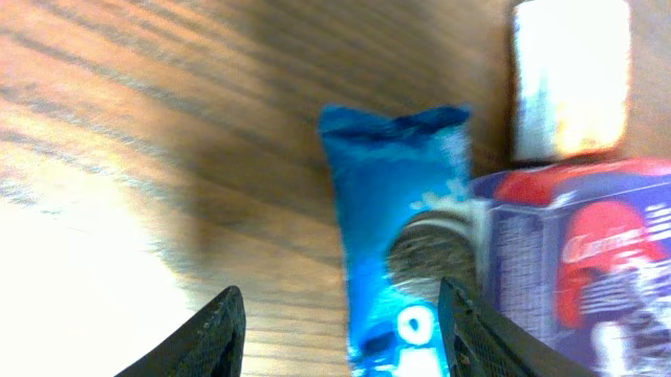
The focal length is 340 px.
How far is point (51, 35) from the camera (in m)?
0.102
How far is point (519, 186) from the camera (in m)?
0.133
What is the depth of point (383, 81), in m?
0.147
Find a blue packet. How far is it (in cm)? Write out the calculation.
Position in the image: (399, 158)
Edge pixels: (342, 242), (466, 238)
Size in the image = sqrt((466 - 342)^2 + (242 - 238)^2) = 124 px
Real size ≈ 4.9 cm
Depth = focal length * real size / size in the image = 340 * 4.9 / 124 = 13.4 cm
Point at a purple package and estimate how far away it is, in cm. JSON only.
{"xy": [571, 220], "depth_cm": 11.9}
